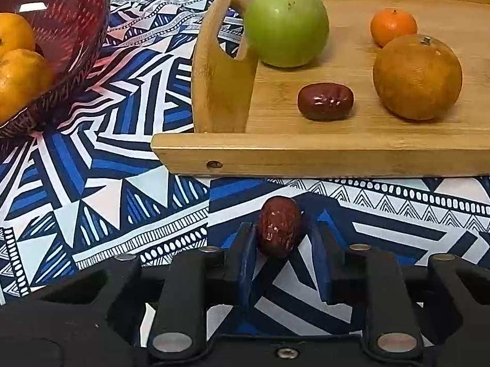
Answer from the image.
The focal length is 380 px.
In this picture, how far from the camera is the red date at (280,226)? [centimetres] Around 15.9cm.
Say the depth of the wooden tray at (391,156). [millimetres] Approximately 182mm.
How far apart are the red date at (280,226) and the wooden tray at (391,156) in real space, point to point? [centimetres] I'd say 6.5cm.
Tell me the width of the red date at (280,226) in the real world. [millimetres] roughly 21mm
